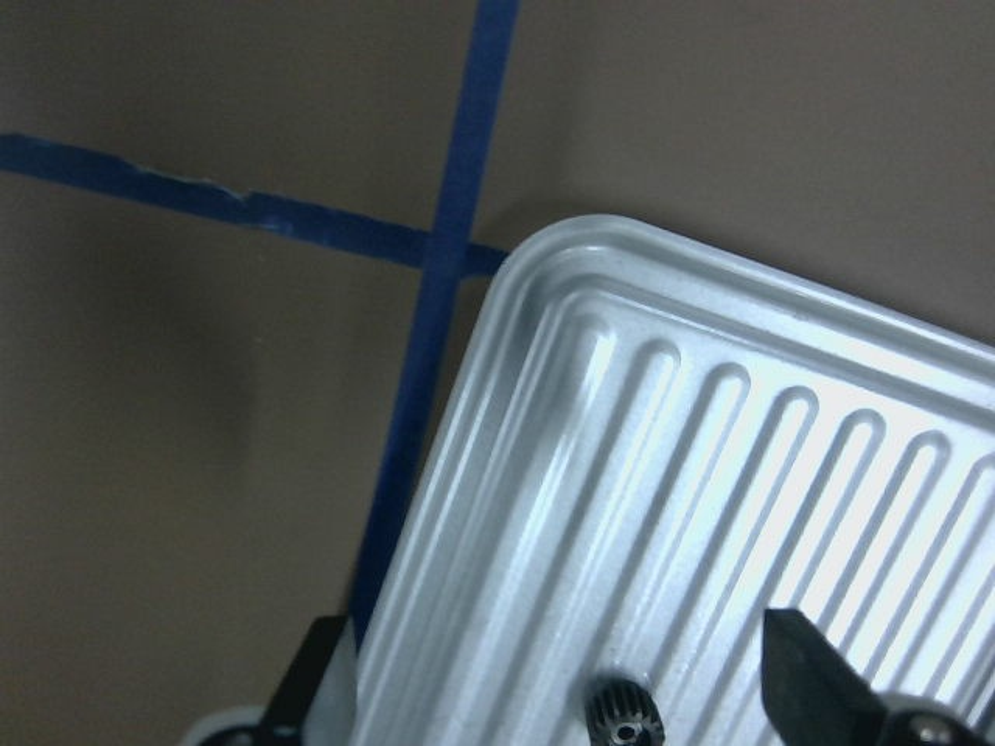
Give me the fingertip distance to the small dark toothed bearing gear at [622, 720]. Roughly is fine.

The fingertips are 6 centimetres from the small dark toothed bearing gear at [622, 720].

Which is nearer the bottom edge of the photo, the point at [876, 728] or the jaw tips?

The point at [876, 728] is closer to the bottom edge than the jaw tips.

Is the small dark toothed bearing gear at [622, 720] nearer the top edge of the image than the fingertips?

No.

